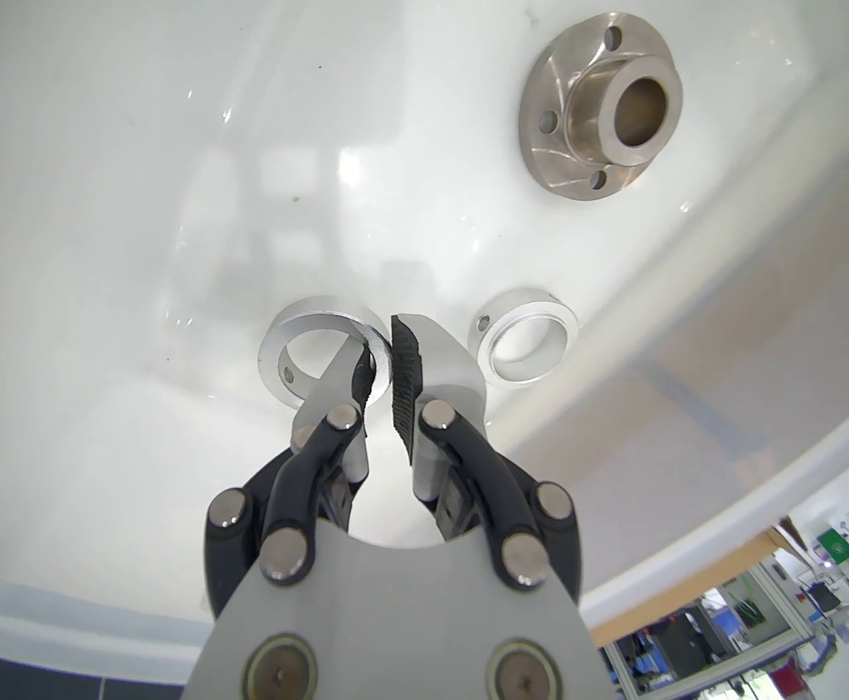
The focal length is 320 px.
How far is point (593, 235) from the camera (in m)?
0.134
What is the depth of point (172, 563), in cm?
23.5
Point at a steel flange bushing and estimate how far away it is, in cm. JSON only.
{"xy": [601, 127], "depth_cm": 9.0}
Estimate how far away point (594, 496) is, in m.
0.161
